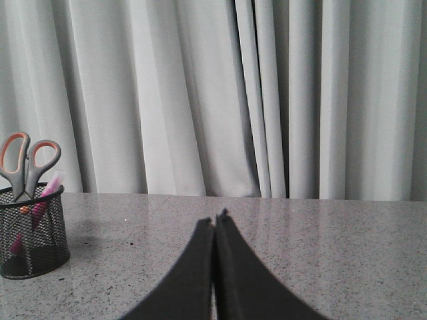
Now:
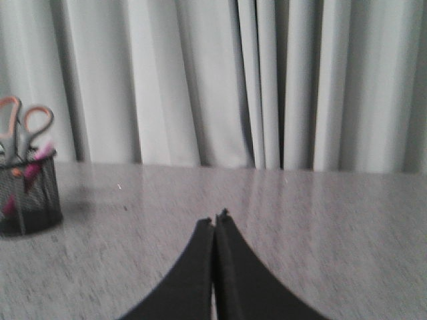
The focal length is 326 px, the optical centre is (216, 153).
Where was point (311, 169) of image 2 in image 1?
[317, 198]
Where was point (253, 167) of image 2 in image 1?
[259, 196]
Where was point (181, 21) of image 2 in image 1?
[185, 54]
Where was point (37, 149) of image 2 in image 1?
[44, 184]
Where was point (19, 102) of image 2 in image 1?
[28, 138]
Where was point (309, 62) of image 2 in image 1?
[311, 92]
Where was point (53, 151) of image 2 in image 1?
[61, 187]
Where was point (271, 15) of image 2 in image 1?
[273, 47]
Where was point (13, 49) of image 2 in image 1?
[22, 82]
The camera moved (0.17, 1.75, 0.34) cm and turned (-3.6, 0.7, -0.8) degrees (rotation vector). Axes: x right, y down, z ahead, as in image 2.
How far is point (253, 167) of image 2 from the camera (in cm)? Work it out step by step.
In image 1: (259, 196)
Lens distortion: small
Corrected for the turn = (259, 196) rotated by (3.6, -0.7, 0.8) degrees = (254, 176)
Disparity in y = 176 - 167 = 9 px, too small to triangulate
Depth by eye ≈ 70.5 cm
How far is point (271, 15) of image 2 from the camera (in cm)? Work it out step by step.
In image 1: (273, 47)
Lens distortion: small
Corrected for the turn = (273, 47) rotated by (3.6, -0.7, 0.8) degrees = (272, 25)
Disparity in y = 25 - 15 = 10 px
Pixels from centre = 25 - 153 = -128 px
Depth = (focal length × move down - pixels from centre × move ahead) / disparity = (326 × 1.75 - (-128) × 0.34) / 10 = (570.5 - (-43.52)) / 10 = 614.02 / 10 = 61.4 cm
